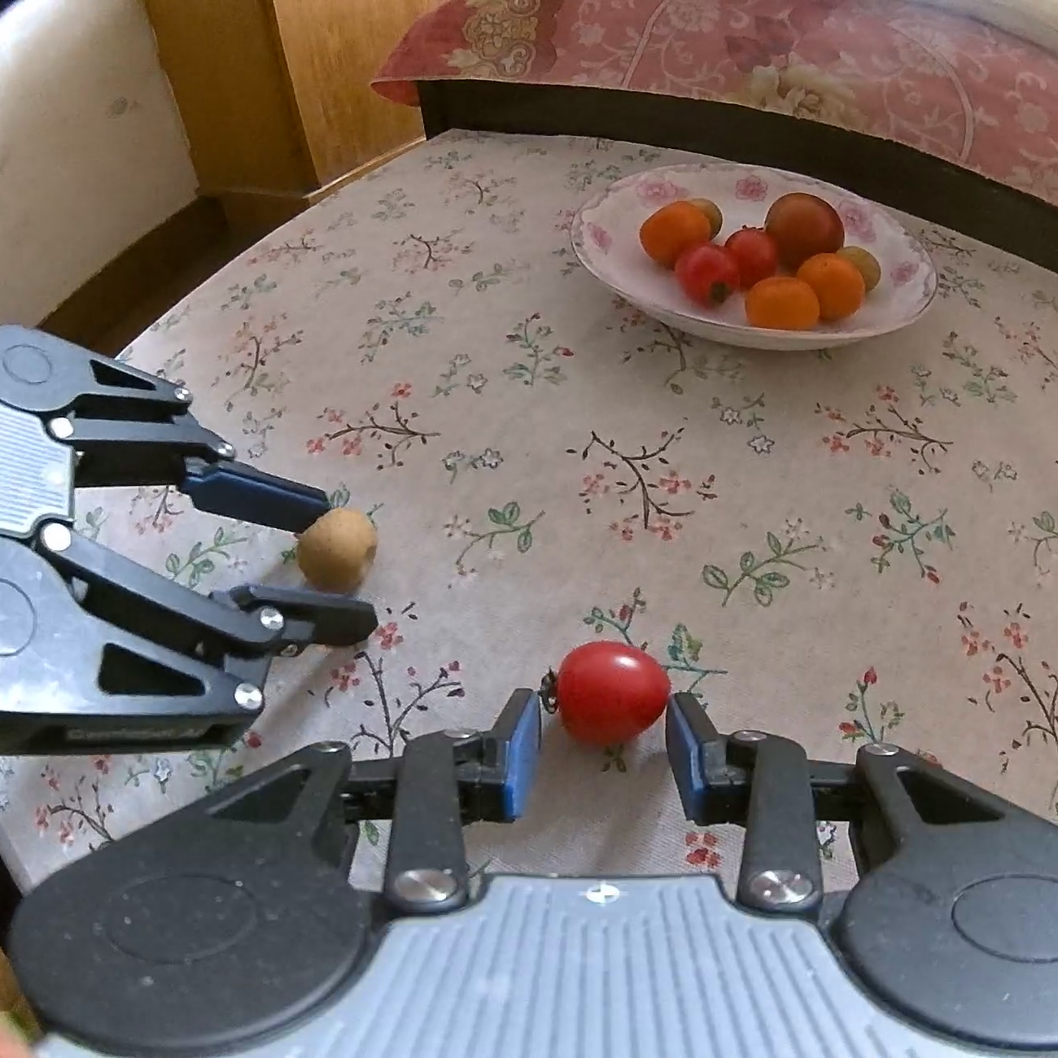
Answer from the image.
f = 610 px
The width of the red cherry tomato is 1.0 in.
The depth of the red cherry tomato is 5.4 in.
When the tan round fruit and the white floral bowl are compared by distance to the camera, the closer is the tan round fruit.
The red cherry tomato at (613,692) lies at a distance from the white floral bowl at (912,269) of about 10.2 in.
